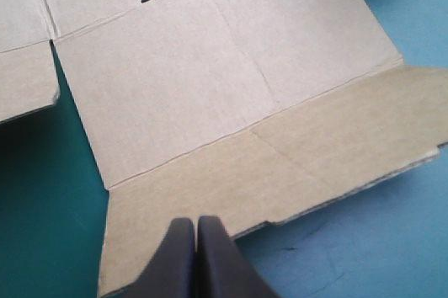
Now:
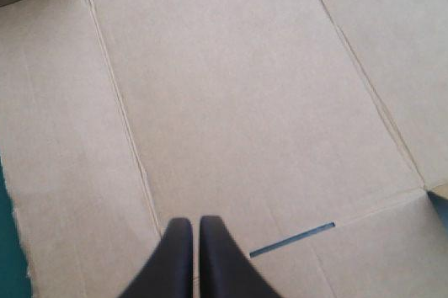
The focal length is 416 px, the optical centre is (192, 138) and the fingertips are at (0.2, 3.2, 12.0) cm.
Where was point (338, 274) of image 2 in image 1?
[231, 5]
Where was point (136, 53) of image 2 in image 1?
out of view
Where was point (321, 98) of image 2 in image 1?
out of view
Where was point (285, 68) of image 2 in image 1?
out of view
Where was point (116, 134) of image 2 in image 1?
out of view
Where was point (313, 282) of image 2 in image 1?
[206, 15]
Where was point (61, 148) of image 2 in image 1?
out of view
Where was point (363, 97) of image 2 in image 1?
out of view
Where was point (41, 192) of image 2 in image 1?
out of view
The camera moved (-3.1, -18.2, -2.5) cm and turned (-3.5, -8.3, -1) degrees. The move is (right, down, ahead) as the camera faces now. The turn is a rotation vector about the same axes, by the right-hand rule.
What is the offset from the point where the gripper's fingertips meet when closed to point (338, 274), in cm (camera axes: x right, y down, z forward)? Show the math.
In image 1: (231, 5)
Lens distortion: small
Without the rotation = (231, 5) rotated by (3.5, 8.3, 1) degrees = (297, -26)
Parallax in y = -26 - 274 = -300 px
Pixels from centre = -26 - 138 = -164 px
Depth = (focal length × move down - pixels from centre × move ahead) / parallax = (416 × (-18.2) - (-164) × (-2.5)) / (-300) = (-7571.2 - 410) / (-300) = -7981.2 / (-300) = 26.6 cm
Right of the camera ≈ 9.2 cm
Down from the camera ≈ 8.6 cm
Offset = (right, down, depth) - fingertips = (9.2, 8.6, 26.6) - (0.2, 3.2, 12.0) = (9.0, 5.4, 14.6) cm
Between the fingers? no
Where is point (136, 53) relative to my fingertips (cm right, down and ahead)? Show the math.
In image 1: out of view, so can't triangulate
Estimated depth ≈ 34.0 cm
Right of the camera = (x - centre x) × depth / focal length = (136 - 192) × 34.0 / 416 = -4.6 cm
Down from the camera = (y - centre y) × depth / focal length = (53 - 138) × 34.0 / 416 = -6.9 cm
Offset = (right, down, depth) - fingertips = (-4.6, -6.9, 34.0) - (0.2, 3.2, 12.0) = (-4.8, -10.1, 22.0) cm
Between the fingers? no
